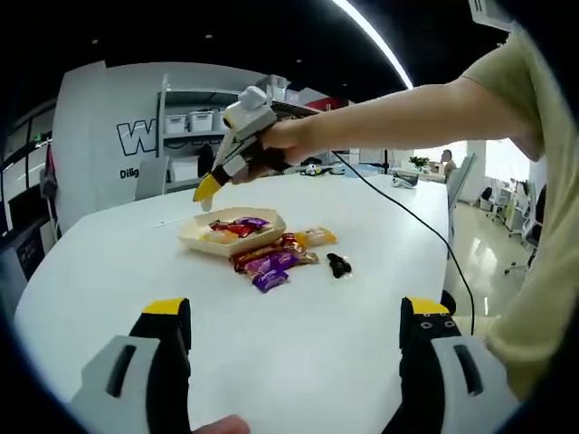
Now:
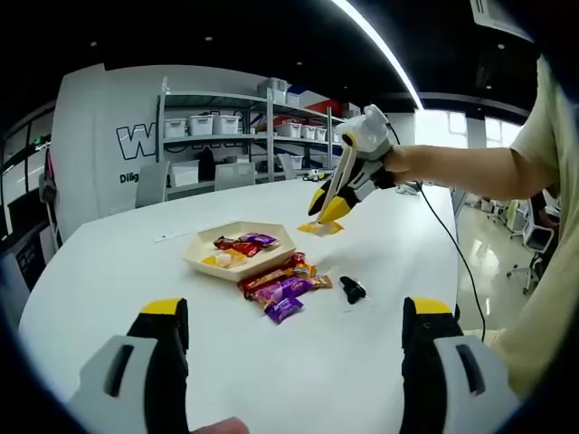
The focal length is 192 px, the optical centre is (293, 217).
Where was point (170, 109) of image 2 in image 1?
[171, 106]
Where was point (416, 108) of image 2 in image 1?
hidden
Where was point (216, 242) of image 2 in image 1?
[212, 225]
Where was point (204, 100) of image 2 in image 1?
[204, 97]
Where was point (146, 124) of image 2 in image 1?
[146, 120]
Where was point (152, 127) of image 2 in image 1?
[152, 123]
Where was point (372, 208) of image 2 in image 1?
[363, 199]
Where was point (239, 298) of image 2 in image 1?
[229, 271]
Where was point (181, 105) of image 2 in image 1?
[181, 101]
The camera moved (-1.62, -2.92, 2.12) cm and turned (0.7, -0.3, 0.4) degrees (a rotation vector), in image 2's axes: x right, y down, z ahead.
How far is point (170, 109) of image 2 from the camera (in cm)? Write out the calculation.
Match in image 1: (171, 106)
Lens distortion: too large to triangulate
Depth by eye ~ 186.8 cm
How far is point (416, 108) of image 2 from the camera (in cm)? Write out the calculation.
Match in image 1: hidden, so can't triangulate
Depth by eye ~ 395.2 cm
